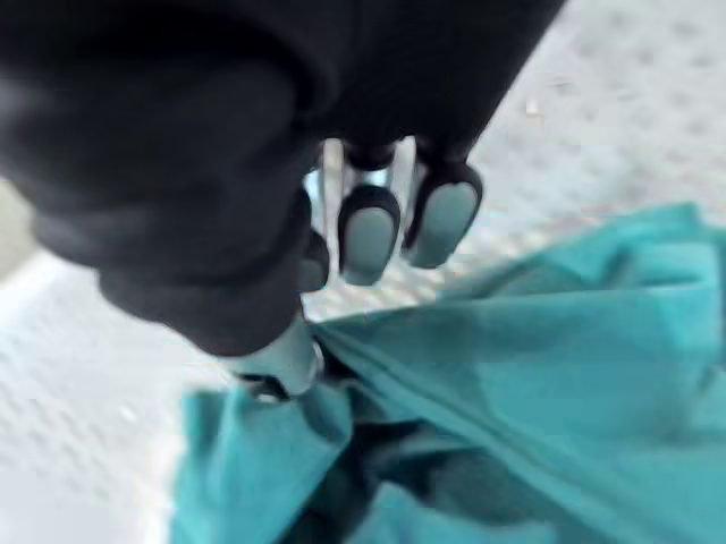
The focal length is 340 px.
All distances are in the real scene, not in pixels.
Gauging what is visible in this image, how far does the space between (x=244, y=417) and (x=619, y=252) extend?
178 millimetres

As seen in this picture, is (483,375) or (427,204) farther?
(483,375)

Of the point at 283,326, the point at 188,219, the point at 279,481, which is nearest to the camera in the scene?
the point at 188,219

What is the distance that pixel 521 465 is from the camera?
0.128 meters

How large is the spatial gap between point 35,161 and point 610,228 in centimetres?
20.2

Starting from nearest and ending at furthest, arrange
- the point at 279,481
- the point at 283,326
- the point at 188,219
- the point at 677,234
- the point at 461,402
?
the point at 188,219 → the point at 283,326 → the point at 279,481 → the point at 461,402 → the point at 677,234

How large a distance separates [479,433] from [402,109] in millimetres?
112

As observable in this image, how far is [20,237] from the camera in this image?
0.718ft

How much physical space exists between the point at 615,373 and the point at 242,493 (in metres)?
0.151

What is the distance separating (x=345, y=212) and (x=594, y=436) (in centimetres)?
13.2

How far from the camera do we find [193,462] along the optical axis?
0.116 meters

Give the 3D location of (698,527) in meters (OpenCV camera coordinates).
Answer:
(0.126, 0.089, 0.120)

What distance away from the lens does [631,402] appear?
14.0 centimetres

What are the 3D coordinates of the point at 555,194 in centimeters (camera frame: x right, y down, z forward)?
(10.4, -4.7, 17.8)

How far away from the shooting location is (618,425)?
0.137 metres

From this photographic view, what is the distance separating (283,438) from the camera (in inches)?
4.24

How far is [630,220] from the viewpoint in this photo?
6.39 inches

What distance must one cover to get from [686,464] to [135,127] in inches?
7.85

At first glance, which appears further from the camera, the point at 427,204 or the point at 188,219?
the point at 427,204

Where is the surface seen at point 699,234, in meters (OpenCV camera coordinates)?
(0.161, -0.023, 0.157)

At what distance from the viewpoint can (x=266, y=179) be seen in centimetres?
5.6

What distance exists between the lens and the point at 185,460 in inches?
4.68

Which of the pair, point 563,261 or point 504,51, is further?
point 563,261
